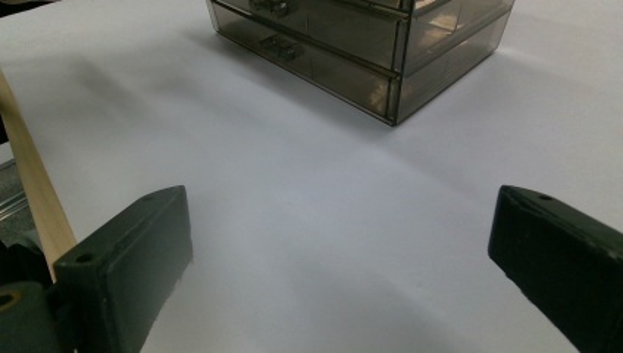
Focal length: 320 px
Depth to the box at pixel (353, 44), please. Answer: 20 cm
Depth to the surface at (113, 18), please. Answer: 38 cm
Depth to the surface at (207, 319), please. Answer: 14 cm
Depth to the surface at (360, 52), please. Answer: 19 cm
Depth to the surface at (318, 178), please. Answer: 18 cm
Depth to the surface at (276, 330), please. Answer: 13 cm
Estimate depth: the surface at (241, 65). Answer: 28 cm
